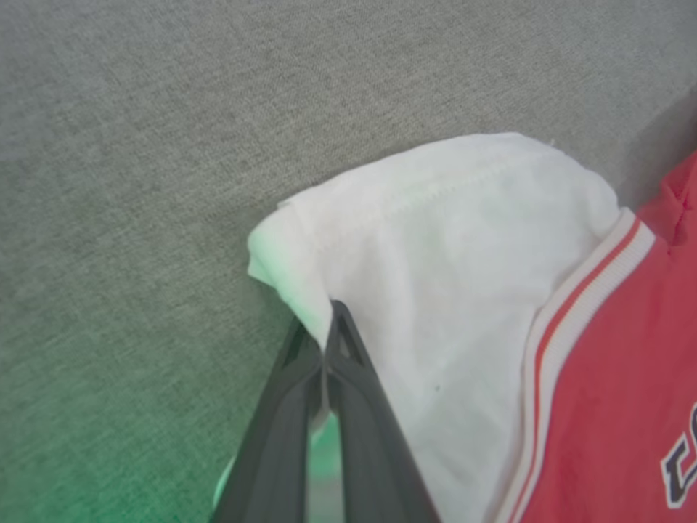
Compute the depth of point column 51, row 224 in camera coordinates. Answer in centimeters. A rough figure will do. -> 9 cm
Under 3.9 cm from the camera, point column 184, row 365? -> no
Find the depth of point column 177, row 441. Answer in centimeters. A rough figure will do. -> 9 cm
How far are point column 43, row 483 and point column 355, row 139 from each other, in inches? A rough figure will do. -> 5 in
